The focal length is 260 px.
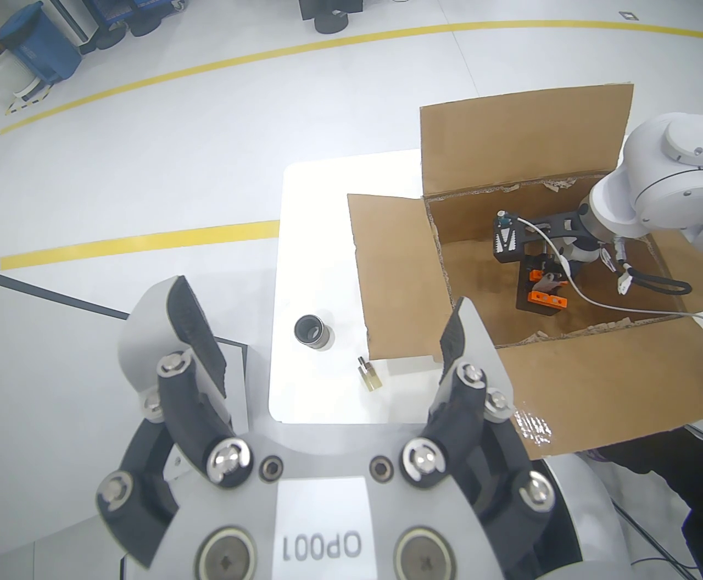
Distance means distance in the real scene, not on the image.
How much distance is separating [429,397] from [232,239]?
3.906 ft

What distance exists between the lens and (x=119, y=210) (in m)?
1.48

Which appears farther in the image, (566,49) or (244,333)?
(566,49)

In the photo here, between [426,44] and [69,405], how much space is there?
2461mm

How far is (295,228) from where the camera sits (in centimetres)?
59.5

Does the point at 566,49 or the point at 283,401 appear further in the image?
the point at 566,49

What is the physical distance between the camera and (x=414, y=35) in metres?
1.72

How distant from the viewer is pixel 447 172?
378 millimetres

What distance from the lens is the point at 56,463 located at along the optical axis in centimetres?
34.3

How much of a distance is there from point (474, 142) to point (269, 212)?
3.777 ft

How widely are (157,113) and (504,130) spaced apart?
7.411 ft

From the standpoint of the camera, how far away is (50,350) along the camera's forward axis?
1.225 feet

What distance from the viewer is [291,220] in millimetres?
603

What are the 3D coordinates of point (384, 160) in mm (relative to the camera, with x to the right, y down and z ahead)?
(123, -302, 625)

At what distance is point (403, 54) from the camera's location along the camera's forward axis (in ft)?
5.45

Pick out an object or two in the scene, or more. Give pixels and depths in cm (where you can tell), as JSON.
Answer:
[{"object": "small brass-coloured bottle", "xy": [369, 377], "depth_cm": 46.5}, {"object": "black cylinder", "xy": [313, 332], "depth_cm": 44.9}, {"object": "white cable", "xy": [598, 302]}]

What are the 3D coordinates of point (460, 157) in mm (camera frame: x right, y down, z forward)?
(180, -182, 366)

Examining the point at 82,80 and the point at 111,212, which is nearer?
the point at 111,212
